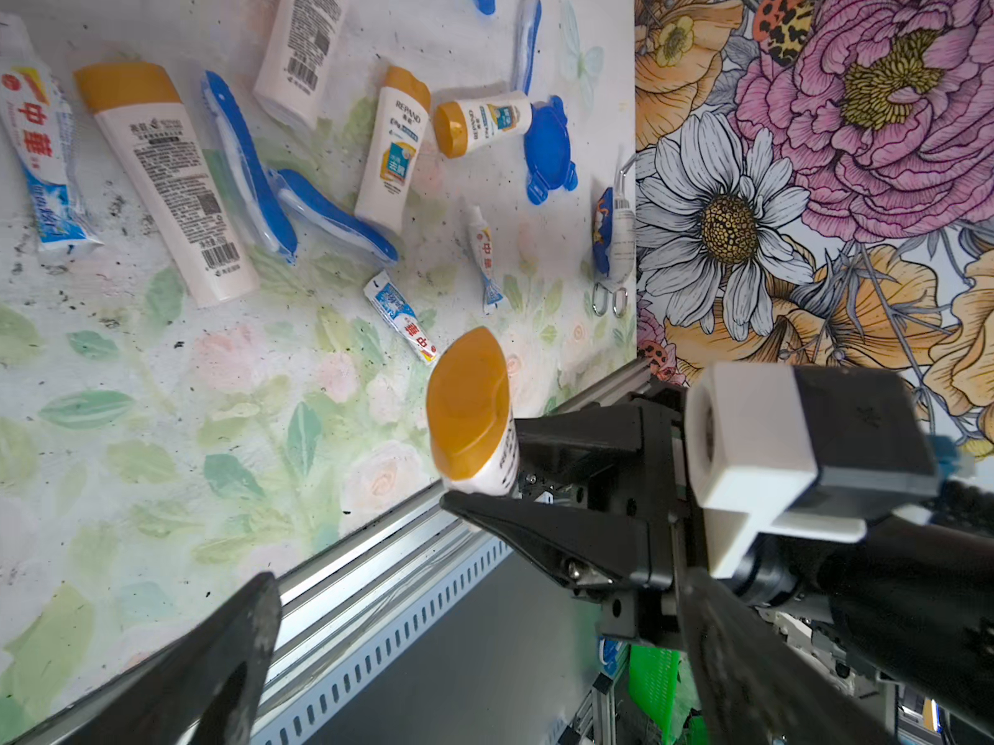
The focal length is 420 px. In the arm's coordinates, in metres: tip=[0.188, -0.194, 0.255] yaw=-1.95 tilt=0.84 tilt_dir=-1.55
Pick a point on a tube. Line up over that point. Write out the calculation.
Tube: at (467, 122)
Going straight down, the gripper lands at: (204, 397)
Offset right in the picture ≈ 0.223 m
Offset up in the picture ≈ 0.201 m
Picture right, in the arm's axes = (cos(yaw), sin(yaw)) = (cos(-1.95), sin(-1.95)) = (-0.370, -0.929)
Picture up, in the arm's axes = (-sin(yaw), cos(yaw)) = (0.929, -0.370)
Move = offset right × picture right + offset up × picture up = 0.223 × (-0.370, -0.929) + 0.201 × (0.929, -0.370) = (0.104, -0.282) m
Target = tip + move = (0.188, -0.194) + (0.104, -0.282) = (0.292, -0.476) m
Length of the move = √(0.104² + (-0.282)²) = 0.301 m
Lined up to begin with (within 0.02 m)? 0.301 ≥ 0.02, so no
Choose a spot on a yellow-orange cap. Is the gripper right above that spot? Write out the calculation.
Yellow-orange cap: at (115, 84)
Going straight down, the gripper lands at: (204, 397)
Offset right in the picture ≈ -0.025 m
Offset up in the picture ≈ 0.160 m
Picture right, in the arm's axes = (cos(yaw), sin(yaw)) = (cos(-1.95), sin(-1.95)) = (-0.370, -0.929)
Picture up, in the arm's axes = (-sin(yaw), cos(yaw)) = (0.929, -0.370)
Move = offset right × picture right + offset up × picture up = -0.025 × (-0.370, -0.929) + 0.160 × (0.929, -0.370) = (0.158, -0.036) m
Target = tip + move = (0.188, -0.194) + (0.158, -0.036) = (0.346, -0.230) m
Length of the move = √(0.158² + (-0.036)²) = 0.162 m
Lined up (within 0.02 m)? 0.162 ≥ 0.02, so no
